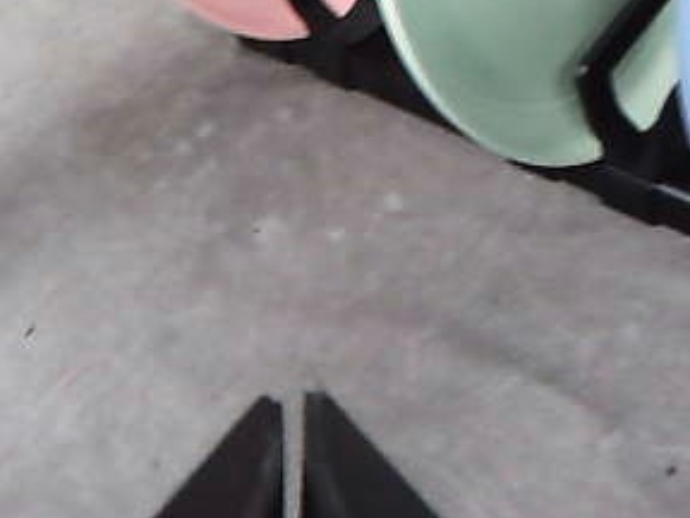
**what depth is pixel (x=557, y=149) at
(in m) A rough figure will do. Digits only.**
0.44

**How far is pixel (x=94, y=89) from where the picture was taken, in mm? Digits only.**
614

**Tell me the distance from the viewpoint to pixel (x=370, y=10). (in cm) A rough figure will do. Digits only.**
55

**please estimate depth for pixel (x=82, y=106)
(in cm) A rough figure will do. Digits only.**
61

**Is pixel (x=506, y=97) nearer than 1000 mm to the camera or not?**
yes

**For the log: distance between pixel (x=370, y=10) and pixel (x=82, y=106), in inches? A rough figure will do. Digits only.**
7

